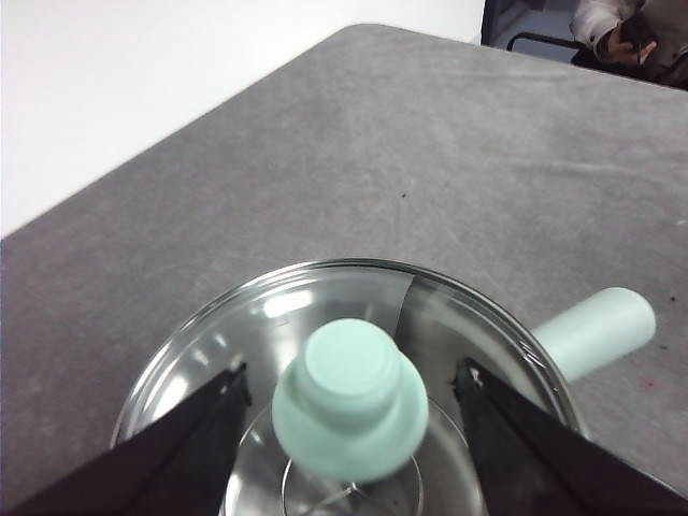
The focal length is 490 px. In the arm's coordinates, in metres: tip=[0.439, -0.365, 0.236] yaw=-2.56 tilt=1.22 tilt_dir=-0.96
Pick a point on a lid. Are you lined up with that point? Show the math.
Lid: at (441, 321)
Going straight down, the gripper lands at: (362, 423)
Offset right in the image ≈ 0.033 m
Offset up in the image ≈ 0.070 m
Image right, in the arm's axes = (cos(yaw), sin(yaw)) = (cos(-2.56), sin(-2.56)) = (-0.836, -0.549)
Image up, in the arm's axes = (-sin(yaw), cos(yaw)) = (0.549, -0.836)
Move = offset right × image right + offset up × image up = 0.033 × (-0.836, -0.549) + 0.070 × (0.549, -0.836) = (0.011, -0.077) m
New position = tip + move = (0.439, -0.365) + (0.011, -0.077) = (0.450, -0.442) m
Distance to move = √(0.011² + (-0.077)²) = 0.078 m
Lined up (within 0.02 m)? 0.078 ≥ 0.02, so no
